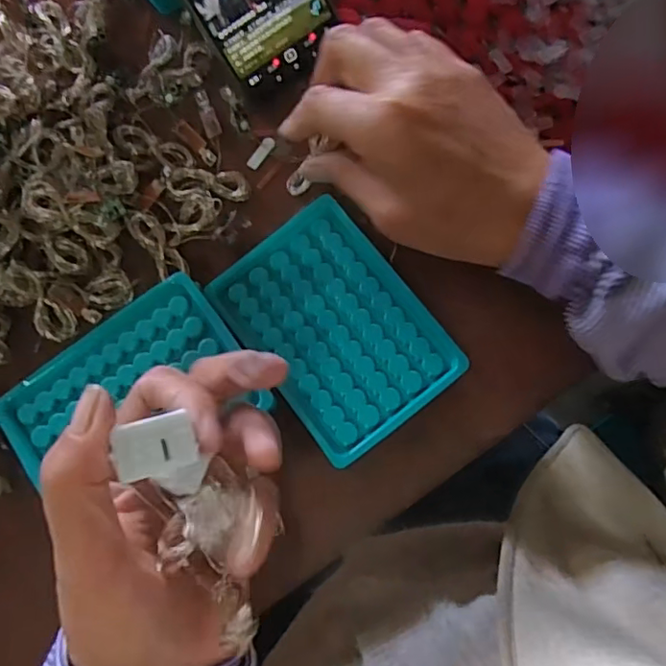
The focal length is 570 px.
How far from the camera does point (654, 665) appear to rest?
8.84 inches

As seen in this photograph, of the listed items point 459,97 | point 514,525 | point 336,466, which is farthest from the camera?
point 514,525

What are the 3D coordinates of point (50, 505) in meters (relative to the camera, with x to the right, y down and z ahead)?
(-0.093, 0.057, 0.187)

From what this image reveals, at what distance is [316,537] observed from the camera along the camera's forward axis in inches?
12.24

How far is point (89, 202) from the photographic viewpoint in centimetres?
33.7

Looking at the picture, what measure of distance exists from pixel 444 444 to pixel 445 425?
0.035 ft

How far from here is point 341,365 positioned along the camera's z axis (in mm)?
329

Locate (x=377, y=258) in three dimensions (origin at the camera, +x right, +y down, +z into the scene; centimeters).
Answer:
(2.6, -4.4, 33.7)

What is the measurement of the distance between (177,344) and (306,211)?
0.361 ft

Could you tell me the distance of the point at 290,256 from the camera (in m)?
0.341

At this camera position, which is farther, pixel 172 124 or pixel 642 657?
pixel 172 124

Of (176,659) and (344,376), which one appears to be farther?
(344,376)

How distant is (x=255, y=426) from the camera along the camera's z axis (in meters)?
0.228

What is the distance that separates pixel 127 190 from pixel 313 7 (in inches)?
6.35

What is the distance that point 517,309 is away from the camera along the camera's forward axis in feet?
1.085

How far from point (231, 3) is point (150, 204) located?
129 mm

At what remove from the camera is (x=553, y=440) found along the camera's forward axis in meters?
0.487

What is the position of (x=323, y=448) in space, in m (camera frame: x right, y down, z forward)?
(-0.005, 0.065, 0.318)

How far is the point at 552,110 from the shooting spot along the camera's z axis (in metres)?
0.350

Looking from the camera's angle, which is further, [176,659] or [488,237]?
[488,237]

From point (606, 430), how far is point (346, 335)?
29.18 inches

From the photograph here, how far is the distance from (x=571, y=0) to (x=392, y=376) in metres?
0.269

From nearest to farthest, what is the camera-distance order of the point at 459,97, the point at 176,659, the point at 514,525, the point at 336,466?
the point at 176,659
the point at 459,97
the point at 336,466
the point at 514,525
